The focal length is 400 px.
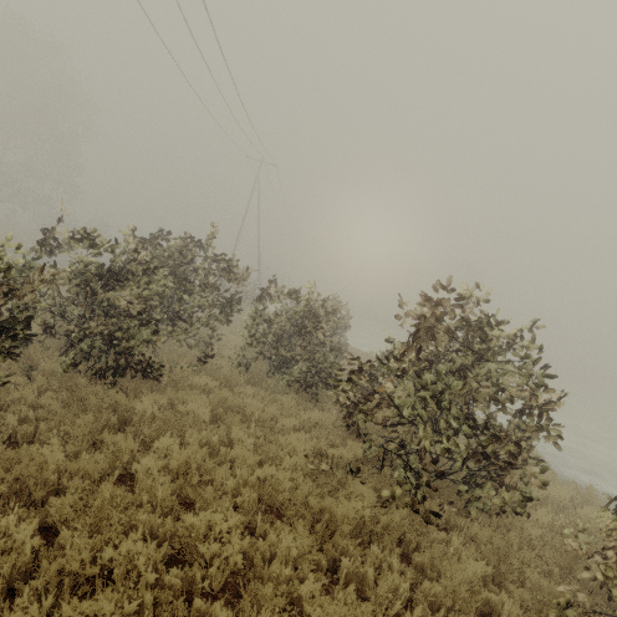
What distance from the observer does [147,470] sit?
543cm

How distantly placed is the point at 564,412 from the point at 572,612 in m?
27.7

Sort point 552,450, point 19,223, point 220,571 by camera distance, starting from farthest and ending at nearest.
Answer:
point 19,223 > point 552,450 > point 220,571

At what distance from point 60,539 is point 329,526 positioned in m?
3.12

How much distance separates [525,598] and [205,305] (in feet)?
26.8

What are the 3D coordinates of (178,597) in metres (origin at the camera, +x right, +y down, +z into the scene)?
(-1.30, 2.91, 3.76)

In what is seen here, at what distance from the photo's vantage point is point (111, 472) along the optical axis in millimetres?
5377

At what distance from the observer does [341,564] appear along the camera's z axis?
4569 millimetres

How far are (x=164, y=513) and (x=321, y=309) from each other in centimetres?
717

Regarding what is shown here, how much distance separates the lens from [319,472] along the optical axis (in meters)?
7.12

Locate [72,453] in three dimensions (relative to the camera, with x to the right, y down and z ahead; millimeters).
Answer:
(-3294, 2050, 5410)

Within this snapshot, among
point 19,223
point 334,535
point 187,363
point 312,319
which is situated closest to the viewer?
point 334,535

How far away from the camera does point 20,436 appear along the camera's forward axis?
5.57 metres

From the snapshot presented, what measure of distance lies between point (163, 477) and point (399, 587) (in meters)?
3.25

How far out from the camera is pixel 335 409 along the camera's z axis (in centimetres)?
1043

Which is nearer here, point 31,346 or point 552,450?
point 31,346

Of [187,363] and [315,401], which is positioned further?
[315,401]

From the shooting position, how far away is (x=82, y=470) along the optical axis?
4906mm

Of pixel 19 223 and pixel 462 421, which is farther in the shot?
pixel 19 223
